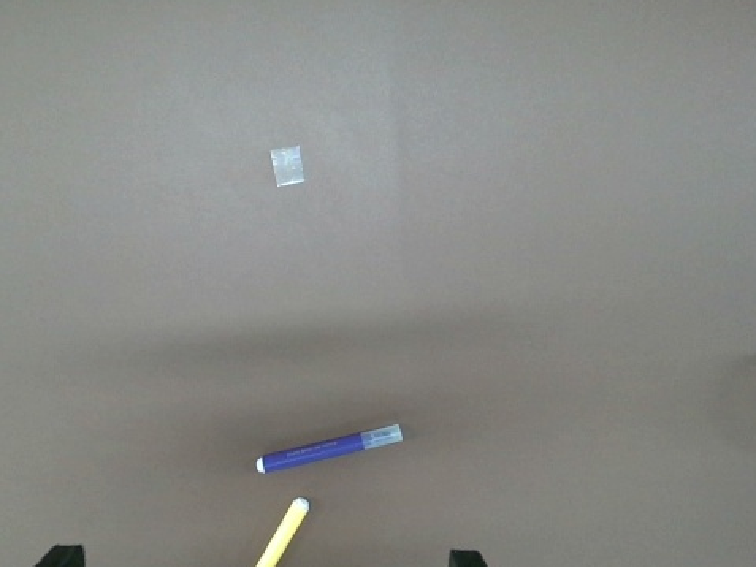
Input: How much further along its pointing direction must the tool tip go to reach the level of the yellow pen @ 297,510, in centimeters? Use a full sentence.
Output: Along the tool axis, the yellow pen @ 297,510 sits beyond the tool tip by 38.2 cm.
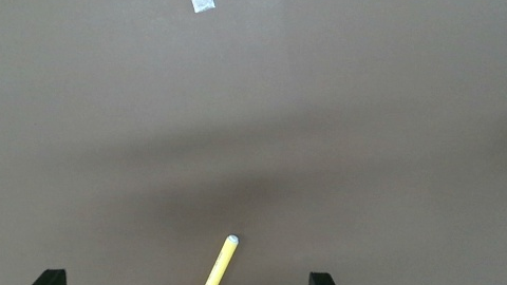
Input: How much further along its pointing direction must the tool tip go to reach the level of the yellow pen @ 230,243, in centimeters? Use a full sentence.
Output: Along the tool axis, the yellow pen @ 230,243 sits beyond the tool tip by 34.4 cm.
